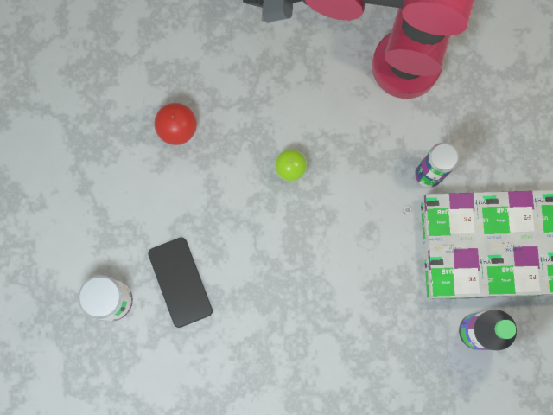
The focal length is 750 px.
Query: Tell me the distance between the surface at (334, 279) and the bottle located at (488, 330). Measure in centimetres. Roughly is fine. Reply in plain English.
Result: Somewhere around 29 centimeters.
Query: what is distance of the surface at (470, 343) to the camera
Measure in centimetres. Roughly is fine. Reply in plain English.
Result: That's 132 centimeters.
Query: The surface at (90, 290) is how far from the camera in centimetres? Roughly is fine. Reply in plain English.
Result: Somewhere near 127 centimeters.
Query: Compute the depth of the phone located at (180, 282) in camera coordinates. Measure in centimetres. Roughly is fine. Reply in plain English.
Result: The camera is 138 centimeters from the phone located at (180, 282).
